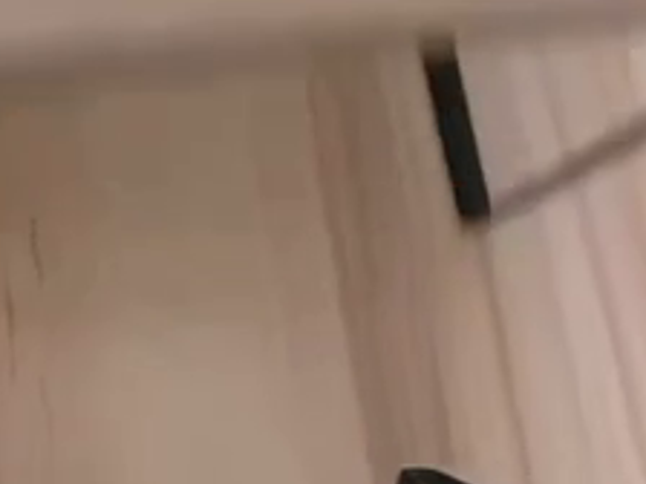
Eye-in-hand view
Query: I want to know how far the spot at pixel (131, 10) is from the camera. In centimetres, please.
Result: Close to 14.3 centimetres.
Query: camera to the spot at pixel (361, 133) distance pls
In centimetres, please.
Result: The camera is 31.7 centimetres from the spot at pixel (361, 133).
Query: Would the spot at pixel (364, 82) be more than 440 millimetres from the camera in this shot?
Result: no
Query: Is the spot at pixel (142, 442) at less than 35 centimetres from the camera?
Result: yes
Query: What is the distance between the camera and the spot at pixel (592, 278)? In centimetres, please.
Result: 32.9 centimetres or so.
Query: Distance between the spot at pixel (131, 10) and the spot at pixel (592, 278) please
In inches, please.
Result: That's roughly 8.8 inches.
